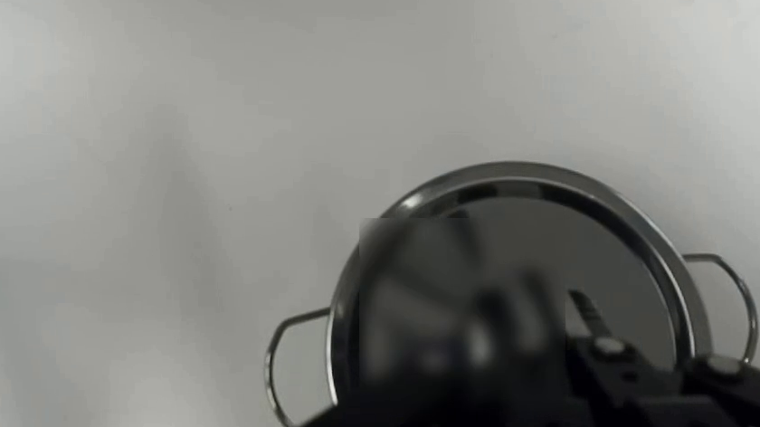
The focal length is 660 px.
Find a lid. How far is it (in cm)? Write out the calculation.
Pixel: (506, 222)
Edge pixels: (338, 287), (678, 256)
Size in the image = √((678 − 338)² + (287 − 256)²) = 341 px
Actual size ≈ 9.6 cm
Distance from the camera = focal length × actual size / size in the image = 660 × 9.6 / 341 = 18.6 cm
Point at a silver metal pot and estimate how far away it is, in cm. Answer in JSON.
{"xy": [534, 181], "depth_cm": 19.2}
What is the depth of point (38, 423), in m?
0.234
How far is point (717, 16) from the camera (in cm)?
25.8
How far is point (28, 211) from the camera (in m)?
0.246
